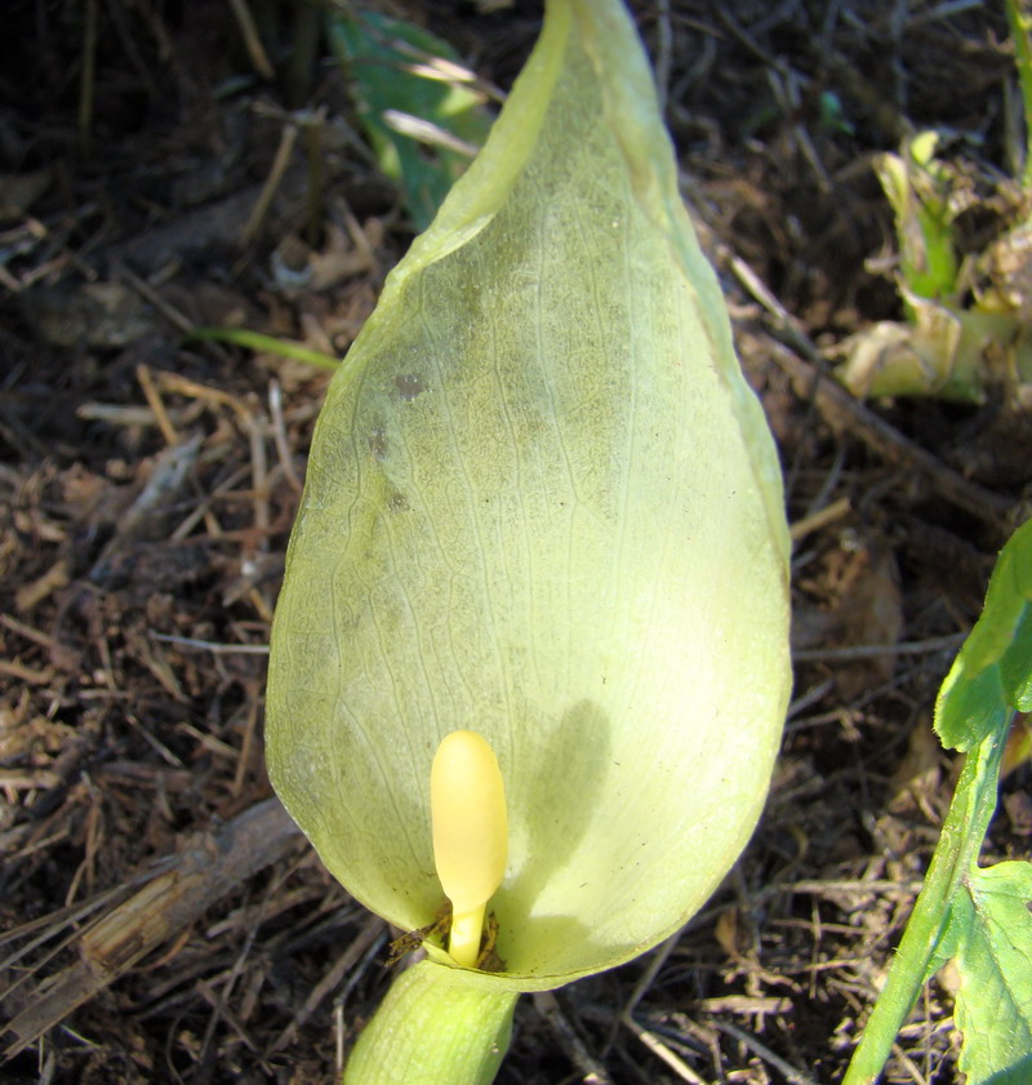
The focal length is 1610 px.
Q1. Check whether the green leaf at column 412, row 105 measures more than 2 inches from side to side.
A) No B) Yes
A1. A) No

Q2. What is the direct line distance between the green leaf at column 412, row 105 and the dry plant stem at column 890, row 440?
A) 1 inch B) 5 inches C) 2 inches
A2. B) 5 inches

